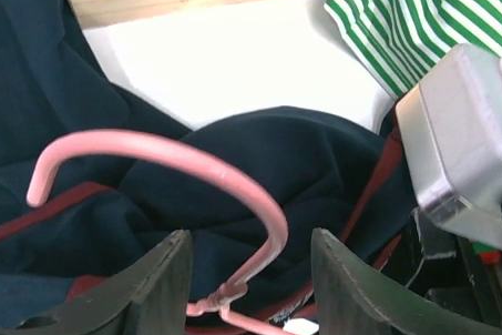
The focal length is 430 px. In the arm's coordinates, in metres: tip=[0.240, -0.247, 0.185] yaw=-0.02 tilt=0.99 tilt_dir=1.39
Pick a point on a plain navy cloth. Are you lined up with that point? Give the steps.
Plain navy cloth: pixel (3, 79)
Where the gripper would land, going straight down: (215, 237)
Error right in the picture ≈ -0.129 m
Error up in the picture ≈ 0.100 m
Picture right, in the arm's axes = (cos(yaw), sin(yaw)) = (cos(-0.02), sin(-0.02)) = (1.000, -0.020)
Picture up, in the arm's axes = (-sin(yaw), cos(yaw)) = (0.020, 1.000)
Move = error right × picture right + error up × picture up = -0.129 × (1.000, -0.020) + 0.100 × (0.020, 1.000) = (-0.127, 0.103) m
Target = tip + move = (0.240, -0.247) + (-0.127, 0.103) = (0.113, -0.144) m
Length of the move = √((-0.127)² + 0.103²) = 0.164 m
Lined up (within 0.02 m)? 0.164 ≥ 0.02, so no
